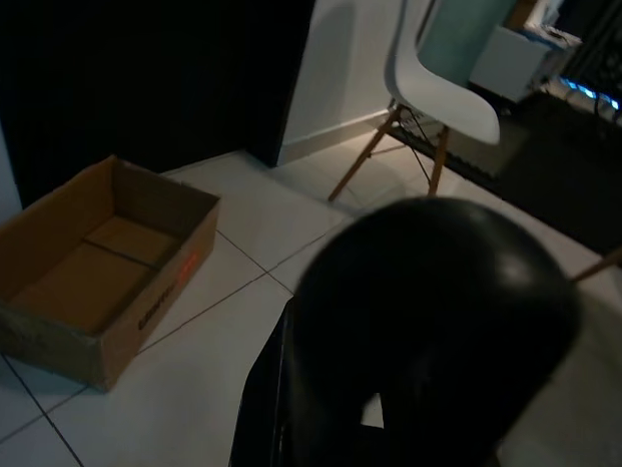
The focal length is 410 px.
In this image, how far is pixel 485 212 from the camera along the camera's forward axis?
6.7 centimetres

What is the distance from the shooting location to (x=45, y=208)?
83.2 cm

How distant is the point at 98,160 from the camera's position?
1.02 metres

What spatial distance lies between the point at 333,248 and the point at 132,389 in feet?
2.79

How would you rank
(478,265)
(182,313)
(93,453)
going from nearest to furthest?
(478,265)
(93,453)
(182,313)

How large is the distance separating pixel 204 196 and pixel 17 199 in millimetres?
385

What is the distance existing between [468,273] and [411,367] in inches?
0.68

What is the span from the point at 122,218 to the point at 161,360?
43.2cm

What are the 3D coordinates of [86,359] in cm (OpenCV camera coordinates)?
(-39.3, 22.0, 70.3)

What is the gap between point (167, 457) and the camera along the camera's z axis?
721mm

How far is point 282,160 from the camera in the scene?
1499 millimetres

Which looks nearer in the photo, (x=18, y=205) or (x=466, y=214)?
(x=466, y=214)

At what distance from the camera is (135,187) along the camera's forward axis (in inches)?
39.93

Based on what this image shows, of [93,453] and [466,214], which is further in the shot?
[93,453]

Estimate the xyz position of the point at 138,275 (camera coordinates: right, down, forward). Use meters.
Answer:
(-0.411, 0.099, 0.959)

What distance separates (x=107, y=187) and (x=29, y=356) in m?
0.43

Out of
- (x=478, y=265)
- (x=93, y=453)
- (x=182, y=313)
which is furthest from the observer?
(x=182, y=313)

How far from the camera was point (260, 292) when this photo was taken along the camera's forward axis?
1.04 metres

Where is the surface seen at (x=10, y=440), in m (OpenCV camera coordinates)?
(-0.508, 0.349, 0.683)

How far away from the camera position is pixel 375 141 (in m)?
1.33

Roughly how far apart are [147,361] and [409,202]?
0.88m

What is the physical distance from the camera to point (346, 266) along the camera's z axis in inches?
2.67

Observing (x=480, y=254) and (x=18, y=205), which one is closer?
(x=480, y=254)
